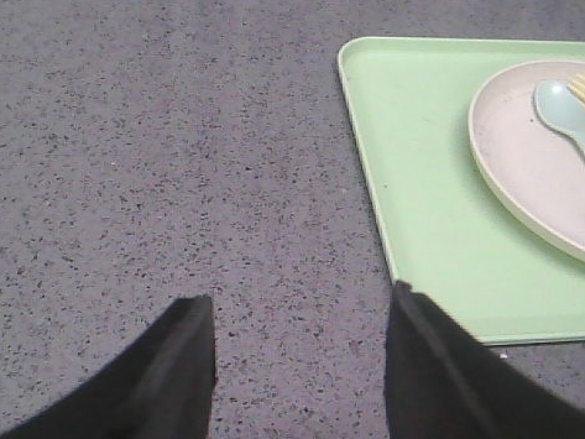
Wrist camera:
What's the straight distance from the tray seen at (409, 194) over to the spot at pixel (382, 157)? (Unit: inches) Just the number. 1.4
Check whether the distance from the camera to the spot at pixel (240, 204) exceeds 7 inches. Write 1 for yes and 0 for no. 1
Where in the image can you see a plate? (523, 171)
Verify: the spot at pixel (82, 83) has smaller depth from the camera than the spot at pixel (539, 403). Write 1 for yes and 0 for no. 0
